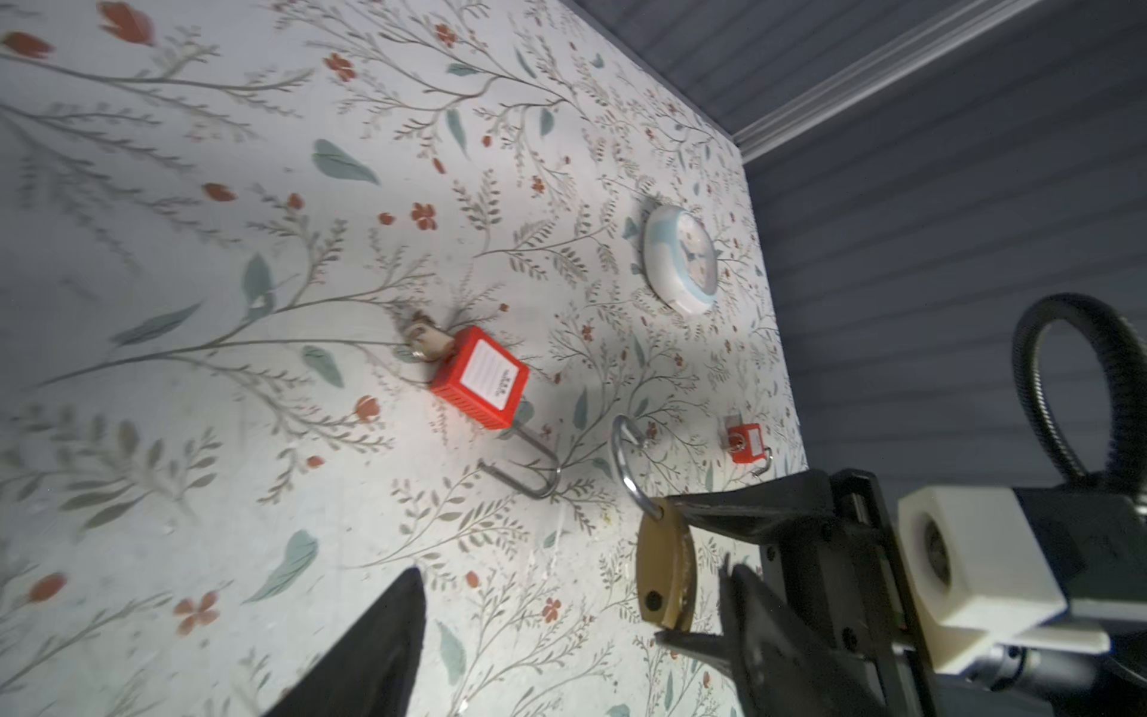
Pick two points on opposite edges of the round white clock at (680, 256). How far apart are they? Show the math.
Real size ≈ 9.8 cm
Edges: (680, 207), (680, 312)
Size in the image = 312 − 207 = 105 px
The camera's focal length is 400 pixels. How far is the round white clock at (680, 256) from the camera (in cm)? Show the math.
Distance from the camera = focal length × real size ÷ size in the image = 400 × 9.8 ÷ 105 = 37.3 cm
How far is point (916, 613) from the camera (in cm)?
16.5
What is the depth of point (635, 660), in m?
0.29
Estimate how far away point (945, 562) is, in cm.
12.5
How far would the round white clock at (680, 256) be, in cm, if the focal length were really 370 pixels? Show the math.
Distance from the camera = focal length × real size ÷ size in the image = 370 × 9.8 ÷ 105 = 34.5 cm
